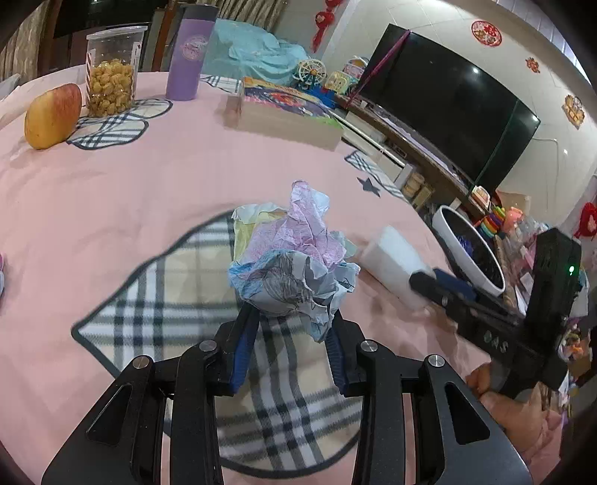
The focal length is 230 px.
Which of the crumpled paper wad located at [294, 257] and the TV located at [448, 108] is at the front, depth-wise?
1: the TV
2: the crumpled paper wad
2

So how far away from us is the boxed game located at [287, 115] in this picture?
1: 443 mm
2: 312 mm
2

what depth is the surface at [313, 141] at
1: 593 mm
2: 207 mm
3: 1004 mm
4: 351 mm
4

